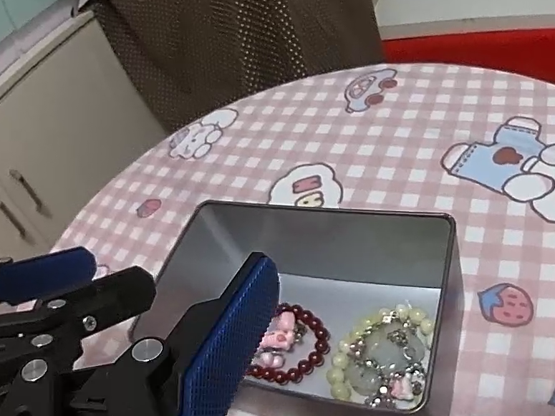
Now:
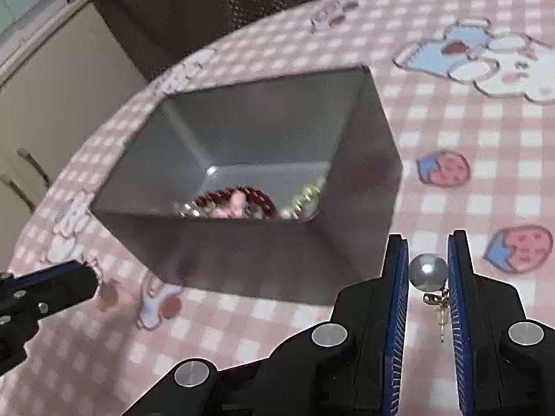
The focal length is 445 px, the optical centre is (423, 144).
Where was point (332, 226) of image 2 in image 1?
[434, 409]
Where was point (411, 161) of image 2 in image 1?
[472, 293]
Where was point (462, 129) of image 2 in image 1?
[522, 259]
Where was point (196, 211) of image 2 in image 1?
hidden
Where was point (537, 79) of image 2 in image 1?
out of view
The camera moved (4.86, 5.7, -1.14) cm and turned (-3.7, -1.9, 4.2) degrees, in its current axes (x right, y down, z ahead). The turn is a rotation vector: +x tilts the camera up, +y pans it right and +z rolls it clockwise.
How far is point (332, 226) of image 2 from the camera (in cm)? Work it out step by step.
In image 1: (434, 409)
Lens distortion: too large to triangulate
Estimated depth ≈ 16.3 cm
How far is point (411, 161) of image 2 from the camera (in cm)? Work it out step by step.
In image 1: (472, 293)
Lens distortion: too large to triangulate
Estimated depth ≈ 25.9 cm
